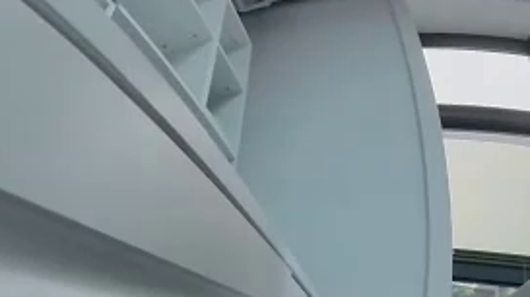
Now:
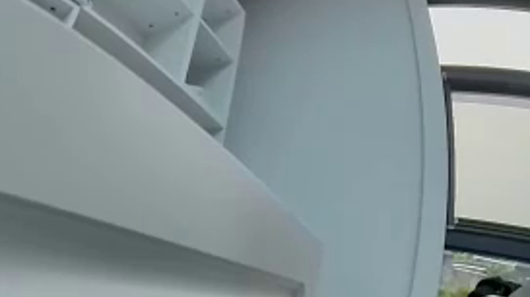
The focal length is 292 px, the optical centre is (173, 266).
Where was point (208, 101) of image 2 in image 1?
[221, 129]
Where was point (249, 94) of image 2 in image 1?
[249, 125]
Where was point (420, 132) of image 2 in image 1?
[421, 167]
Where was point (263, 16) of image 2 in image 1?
[263, 51]
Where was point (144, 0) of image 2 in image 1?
[163, 16]
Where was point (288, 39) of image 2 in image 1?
[287, 73]
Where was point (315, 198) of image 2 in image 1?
[324, 232]
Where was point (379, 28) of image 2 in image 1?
[376, 66]
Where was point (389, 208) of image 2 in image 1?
[397, 241]
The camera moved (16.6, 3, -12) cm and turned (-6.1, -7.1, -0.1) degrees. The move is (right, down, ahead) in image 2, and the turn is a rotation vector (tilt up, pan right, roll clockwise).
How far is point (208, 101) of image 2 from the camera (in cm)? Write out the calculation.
Match in image 1: (221, 129)
Lens distortion: too large to triangulate
Estimated depth ≈ 114.4 cm
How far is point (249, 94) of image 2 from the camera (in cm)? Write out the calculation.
Match in image 1: (249, 125)
Lens distortion: too large to triangulate
Estimated depth ≈ 139.3 cm
